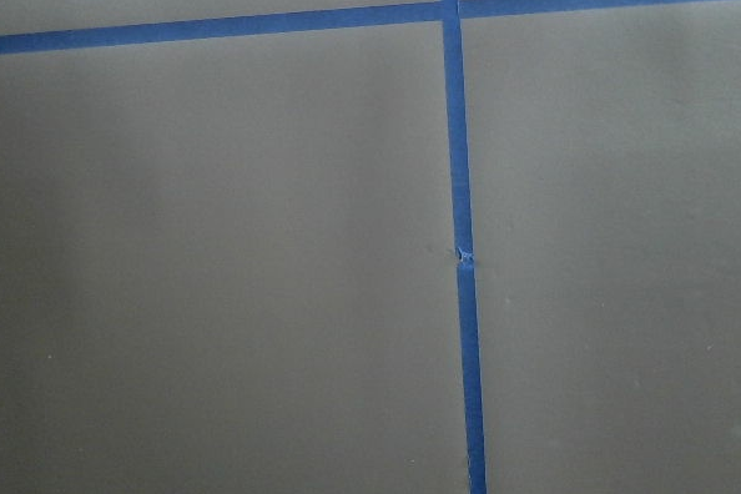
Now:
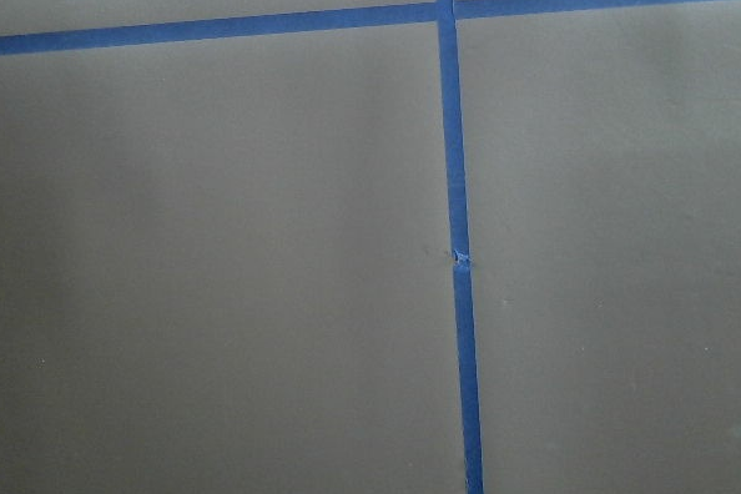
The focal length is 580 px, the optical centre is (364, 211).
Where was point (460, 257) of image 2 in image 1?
[464, 256]
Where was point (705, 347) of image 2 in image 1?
[708, 346]
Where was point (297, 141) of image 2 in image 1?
[302, 139]
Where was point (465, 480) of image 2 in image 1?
[468, 478]
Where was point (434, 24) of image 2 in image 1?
[439, 23]
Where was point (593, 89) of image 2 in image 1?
[596, 88]
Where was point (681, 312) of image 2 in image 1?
[684, 311]
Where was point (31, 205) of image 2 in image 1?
[38, 202]
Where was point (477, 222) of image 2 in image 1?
[480, 221]
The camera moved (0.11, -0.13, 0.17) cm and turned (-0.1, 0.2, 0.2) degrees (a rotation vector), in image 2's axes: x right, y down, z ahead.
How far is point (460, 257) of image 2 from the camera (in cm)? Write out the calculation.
Same point in image 1: (464, 256)
Lens distortion: small
Corrected for the turn = (464, 256) rotated by (0.1, -0.2, -0.2) degrees = (462, 255)
Shift in x = 462 - 460 = 2 px, too small to triangulate
Estimated depth: about 31.2 cm
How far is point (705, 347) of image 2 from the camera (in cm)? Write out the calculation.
Same point in image 1: (708, 346)
Lens distortion: small
Corrected for the turn = (708, 346) rotated by (0.1, -0.2, -0.2) degrees = (706, 343)
Shift in y = 343 - 347 = -4 px, too small to triangulate
Estimated depth: about 31.7 cm
